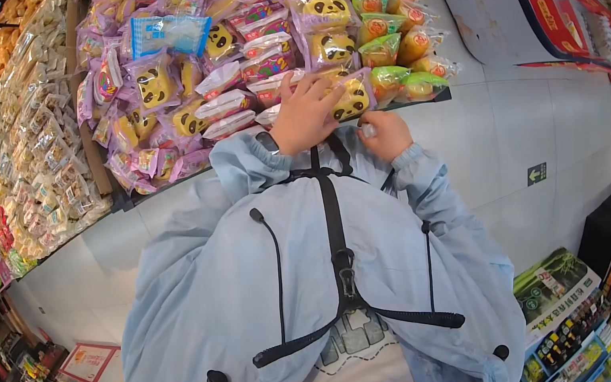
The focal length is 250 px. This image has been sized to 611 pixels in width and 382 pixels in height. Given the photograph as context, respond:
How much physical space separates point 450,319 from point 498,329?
0.100 m

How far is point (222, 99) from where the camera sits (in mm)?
402

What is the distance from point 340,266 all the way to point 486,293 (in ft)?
0.509

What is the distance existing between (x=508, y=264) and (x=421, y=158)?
209mm

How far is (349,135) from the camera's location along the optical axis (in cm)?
53.4

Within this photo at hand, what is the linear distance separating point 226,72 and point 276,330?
0.421 metres

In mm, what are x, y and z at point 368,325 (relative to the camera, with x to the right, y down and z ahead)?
(47, 98, 158)

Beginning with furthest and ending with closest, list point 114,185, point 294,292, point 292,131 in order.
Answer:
point 114,185, point 292,131, point 294,292

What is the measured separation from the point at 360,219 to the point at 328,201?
0.121ft

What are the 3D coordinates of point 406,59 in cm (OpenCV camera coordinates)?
(20.3, -27.2, 41.8)

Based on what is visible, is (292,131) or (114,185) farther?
(114,185)

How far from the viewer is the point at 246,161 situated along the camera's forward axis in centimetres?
31.1

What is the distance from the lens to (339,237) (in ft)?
0.697

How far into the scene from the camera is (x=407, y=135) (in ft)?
1.227

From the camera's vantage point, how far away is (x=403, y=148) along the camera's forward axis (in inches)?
14.53

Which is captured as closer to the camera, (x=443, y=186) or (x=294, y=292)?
(x=294, y=292)

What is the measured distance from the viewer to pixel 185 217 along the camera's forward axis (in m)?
0.301

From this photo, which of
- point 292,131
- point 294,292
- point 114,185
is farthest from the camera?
point 114,185

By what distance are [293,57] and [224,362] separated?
50.5 cm

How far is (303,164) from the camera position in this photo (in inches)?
15.56

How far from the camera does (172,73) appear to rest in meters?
0.410

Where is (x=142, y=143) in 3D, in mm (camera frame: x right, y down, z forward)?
(-381, -122, 479)
